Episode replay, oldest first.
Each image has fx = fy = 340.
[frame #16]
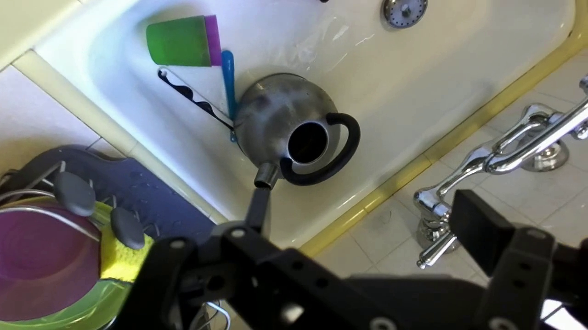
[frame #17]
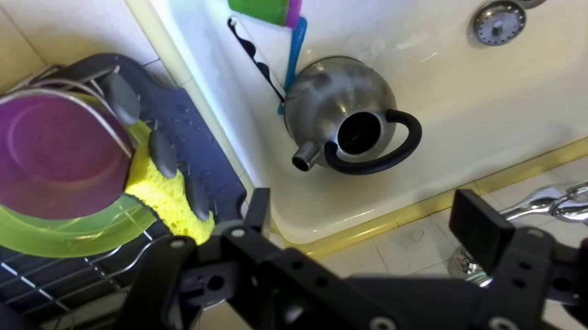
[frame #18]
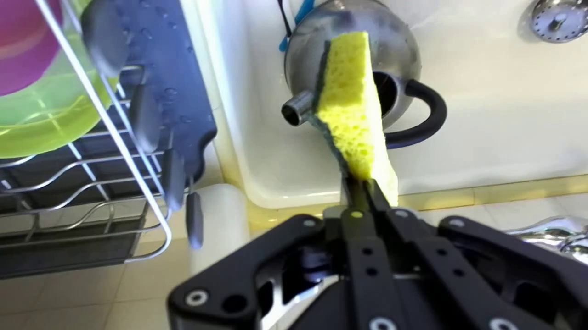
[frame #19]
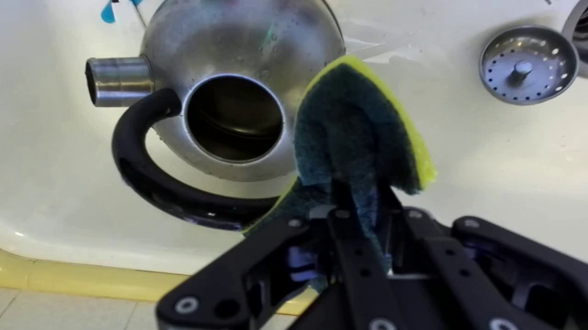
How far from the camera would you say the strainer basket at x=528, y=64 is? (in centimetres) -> 31.7
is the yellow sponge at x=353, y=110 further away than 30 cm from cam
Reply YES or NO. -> NO
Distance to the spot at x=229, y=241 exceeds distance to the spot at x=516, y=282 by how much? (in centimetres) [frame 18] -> 29.1
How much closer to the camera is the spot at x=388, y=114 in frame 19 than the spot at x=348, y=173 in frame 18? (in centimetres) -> 2.5
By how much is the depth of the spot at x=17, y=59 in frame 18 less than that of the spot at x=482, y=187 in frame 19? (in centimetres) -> 18.9
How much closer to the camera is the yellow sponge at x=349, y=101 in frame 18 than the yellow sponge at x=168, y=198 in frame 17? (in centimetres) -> 14.9
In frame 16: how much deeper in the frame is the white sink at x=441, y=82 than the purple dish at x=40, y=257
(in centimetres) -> 31.8
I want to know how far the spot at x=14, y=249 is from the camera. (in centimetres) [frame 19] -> 30.4
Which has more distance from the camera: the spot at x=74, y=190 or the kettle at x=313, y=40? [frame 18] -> kettle at x=313, y=40
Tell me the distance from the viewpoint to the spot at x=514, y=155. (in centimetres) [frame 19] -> 40.9
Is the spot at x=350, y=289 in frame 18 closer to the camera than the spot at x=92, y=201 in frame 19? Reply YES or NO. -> YES
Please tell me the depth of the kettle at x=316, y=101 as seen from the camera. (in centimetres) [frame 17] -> 54.1
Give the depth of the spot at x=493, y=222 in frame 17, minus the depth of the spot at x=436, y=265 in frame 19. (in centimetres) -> 3.4
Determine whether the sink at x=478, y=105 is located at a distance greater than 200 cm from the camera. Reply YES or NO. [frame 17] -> NO
